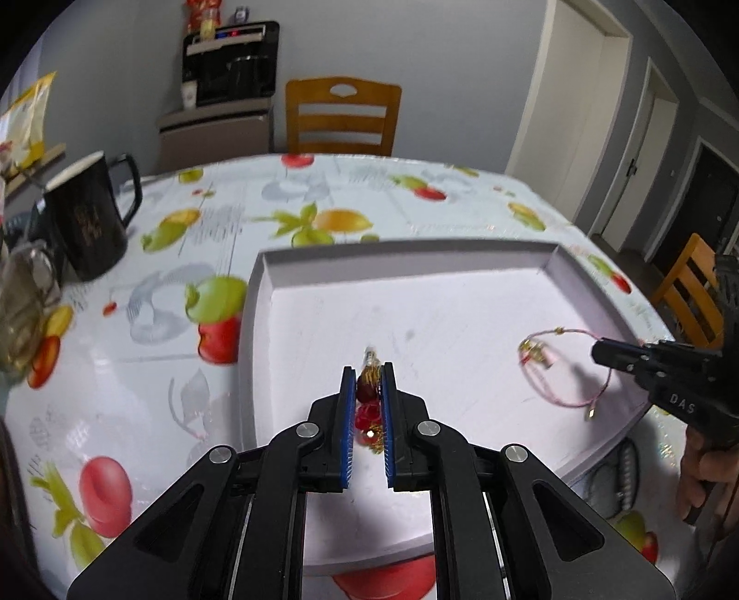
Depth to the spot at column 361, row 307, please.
~20.6 cm
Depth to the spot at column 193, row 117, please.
~63.7 cm
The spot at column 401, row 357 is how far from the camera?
~18.1 cm
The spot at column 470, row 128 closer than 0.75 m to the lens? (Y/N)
N
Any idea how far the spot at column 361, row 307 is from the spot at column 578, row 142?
~228.5 cm
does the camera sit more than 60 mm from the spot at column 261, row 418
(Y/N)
Y
